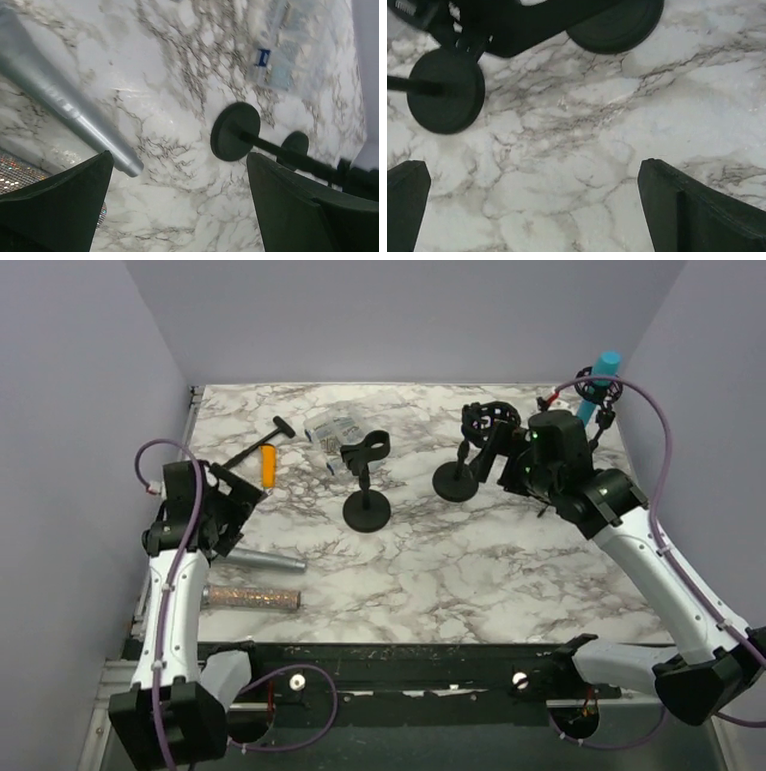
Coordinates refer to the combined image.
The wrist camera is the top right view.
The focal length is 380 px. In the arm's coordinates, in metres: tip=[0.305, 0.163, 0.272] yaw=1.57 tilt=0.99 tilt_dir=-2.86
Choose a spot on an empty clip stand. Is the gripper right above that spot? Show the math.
Empty clip stand: at (448, 89)
Where the gripper would land: (640, 152)
Offset right in the image ≈ -0.223 m
Offset up in the image ≈ 0.077 m
Image right, in the arm's axes = (cos(yaw), sin(yaw)) = (cos(1.57), sin(1.57)) = (0.001, 1.000)
Image up, in the arm's axes = (-sin(yaw), cos(yaw)) = (-1.000, 0.001)
Move = offset right · image right + offset up · image up = -0.223 · (0.001, 1.000) + 0.077 · (-1.000, 0.001) = (-0.077, -0.223) m
Target = tip + move = (0.305, 0.163) + (-0.077, -0.223) = (0.228, -0.060) m
Length of the move = √((-0.077)² + (-0.223)²) = 0.236 m
Lined up (within 0.02 m)? 0.236 ≥ 0.02, so no
